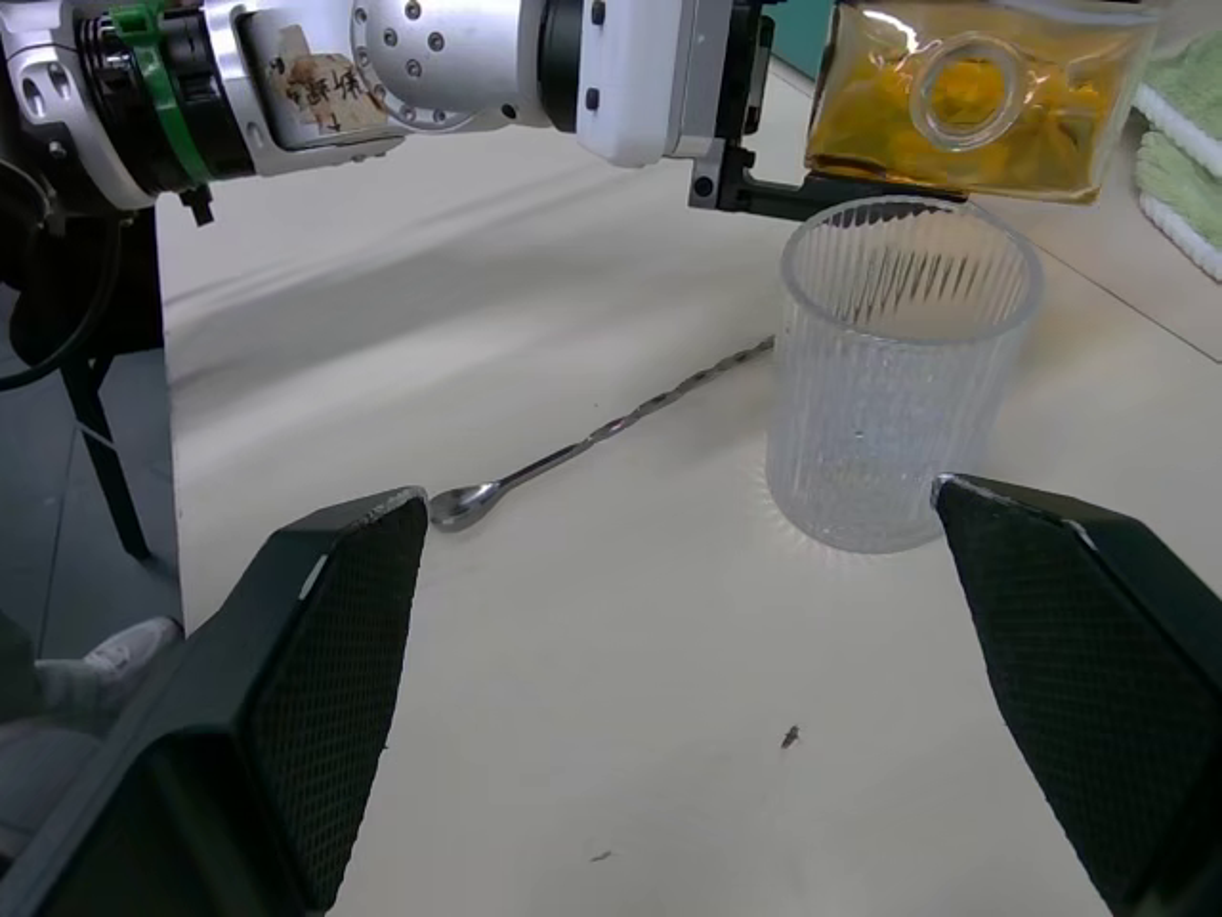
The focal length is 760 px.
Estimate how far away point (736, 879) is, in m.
0.19
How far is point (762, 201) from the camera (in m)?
0.23
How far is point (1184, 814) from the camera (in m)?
0.06
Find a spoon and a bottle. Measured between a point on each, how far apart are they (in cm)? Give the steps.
Spoon: pixel (455, 511), depth ≈ 27.1 cm
Bottle: pixel (990, 96), depth ≈ 18.9 cm
Difference across the image ≈ 18.8 cm
Depth difference = 27.1 - 18.9 = 8.2 cm
Distance = sqrt(difference across the image^2 + depth difference^2) = sqrt(18.8^2 + 8.2^2) = 20.5 cm
